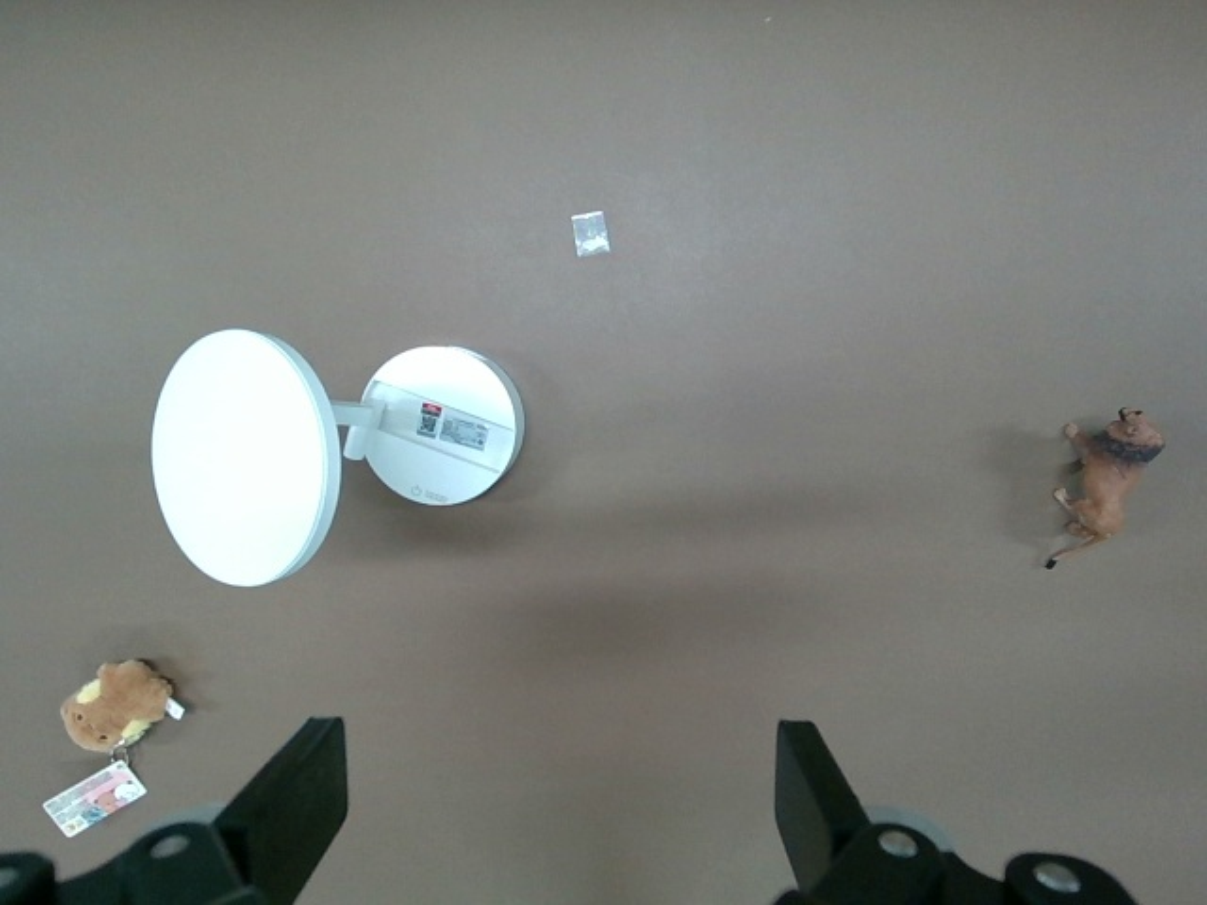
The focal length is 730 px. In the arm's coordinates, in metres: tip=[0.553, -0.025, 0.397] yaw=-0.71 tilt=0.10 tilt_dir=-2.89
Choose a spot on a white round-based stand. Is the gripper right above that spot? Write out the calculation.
White round-based stand: pixel (246, 434)
Spot straight below the gripper: (626, 452)
Error right in the picture ~ -0.164 m
Error up in the picture ~ 0.047 m
Picture right, in the arm's axes = (cos(yaw), sin(yaw)) = (cos(-0.71), sin(-0.71)) = (0.758, -0.652)
Picture up, in the arm's axes = (-sin(yaw), cos(yaw)) = (0.652, 0.758)
Move = error right * picture right + error up * picture up = -0.164 * (0.758, -0.652) + 0.047 * (0.652, 0.758) = (-0.094, 0.143) m
New position = tip + move = (0.553, -0.025) + (-0.094, 0.143) = (0.459, 0.118) m
Distance to move = sqrt((-0.094)**2 + 0.143**2) = 0.171 m
Lined up (within 0.02 m)? 0.171 >= 0.02, so no
